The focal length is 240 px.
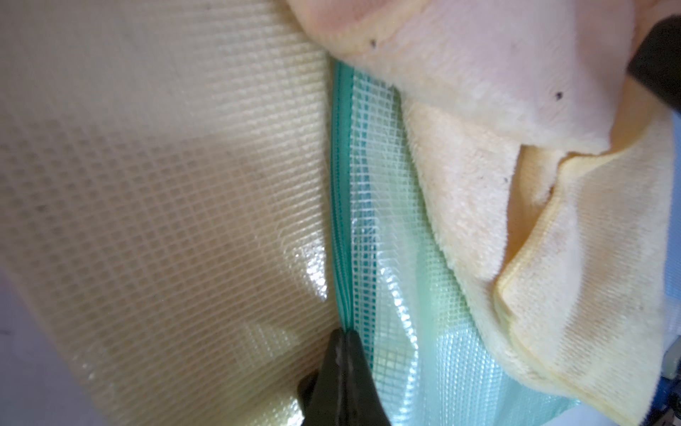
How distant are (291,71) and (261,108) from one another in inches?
0.52

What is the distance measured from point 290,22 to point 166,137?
44mm

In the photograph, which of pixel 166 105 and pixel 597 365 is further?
pixel 597 365

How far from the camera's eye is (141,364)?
0.07 meters

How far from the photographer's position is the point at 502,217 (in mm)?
92

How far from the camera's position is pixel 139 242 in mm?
64

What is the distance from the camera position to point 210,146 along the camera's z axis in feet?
0.21

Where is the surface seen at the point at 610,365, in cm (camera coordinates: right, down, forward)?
(12.3, 6.6, 10.8)

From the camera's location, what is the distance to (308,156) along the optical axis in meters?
0.08

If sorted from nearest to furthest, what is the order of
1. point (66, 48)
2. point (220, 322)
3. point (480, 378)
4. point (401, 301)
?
point (66, 48) < point (220, 322) < point (401, 301) < point (480, 378)

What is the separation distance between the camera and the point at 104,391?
2.70 inches

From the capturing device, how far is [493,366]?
0.420 ft

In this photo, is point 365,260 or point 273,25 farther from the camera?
point 365,260

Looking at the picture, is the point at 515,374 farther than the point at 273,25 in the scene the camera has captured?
Yes

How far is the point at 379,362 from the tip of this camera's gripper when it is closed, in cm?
2.3

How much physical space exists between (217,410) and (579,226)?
0.528ft

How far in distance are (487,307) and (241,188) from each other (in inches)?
4.30

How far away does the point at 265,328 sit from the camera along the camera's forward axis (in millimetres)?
84

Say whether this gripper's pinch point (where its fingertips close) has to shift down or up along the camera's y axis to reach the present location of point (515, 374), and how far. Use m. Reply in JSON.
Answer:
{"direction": "down", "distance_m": 0.027}

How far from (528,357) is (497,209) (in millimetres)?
72

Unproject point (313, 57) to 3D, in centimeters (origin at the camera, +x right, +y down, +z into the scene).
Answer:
(-0.8, -4.2, 7.0)

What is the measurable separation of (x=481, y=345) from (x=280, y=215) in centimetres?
12.1

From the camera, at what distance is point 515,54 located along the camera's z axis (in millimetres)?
75

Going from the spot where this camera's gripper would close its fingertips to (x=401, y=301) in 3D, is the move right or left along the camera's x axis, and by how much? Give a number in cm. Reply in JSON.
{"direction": "right", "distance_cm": 2.6}

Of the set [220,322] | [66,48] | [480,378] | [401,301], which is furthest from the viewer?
[480,378]

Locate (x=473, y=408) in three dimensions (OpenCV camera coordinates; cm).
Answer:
(7.5, 10.5, 13.4)

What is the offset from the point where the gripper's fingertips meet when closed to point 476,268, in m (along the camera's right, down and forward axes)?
(0.055, -0.028, 0.000)
